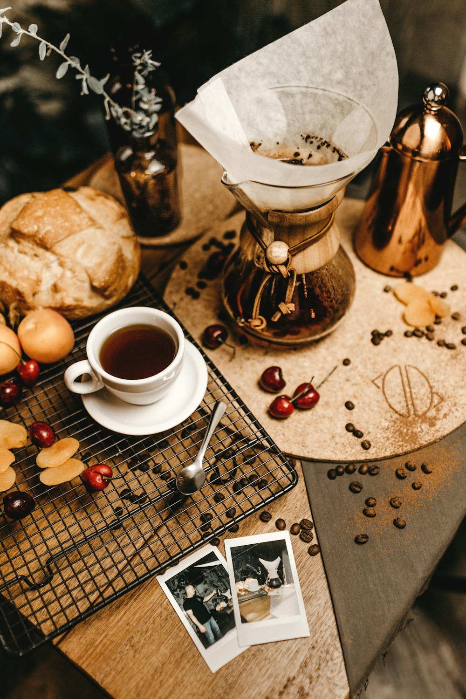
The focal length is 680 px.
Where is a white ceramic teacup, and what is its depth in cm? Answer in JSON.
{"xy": [127, 386], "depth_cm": 56.8}
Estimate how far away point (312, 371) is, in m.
0.70
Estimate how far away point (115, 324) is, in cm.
61.2
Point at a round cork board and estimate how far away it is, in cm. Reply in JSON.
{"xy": [191, 194], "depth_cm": 87.6}
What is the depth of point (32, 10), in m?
0.76
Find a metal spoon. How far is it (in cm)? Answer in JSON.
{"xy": [196, 468], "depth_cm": 58.9}
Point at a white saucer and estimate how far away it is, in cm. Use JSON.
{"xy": [158, 409], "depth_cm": 61.6}
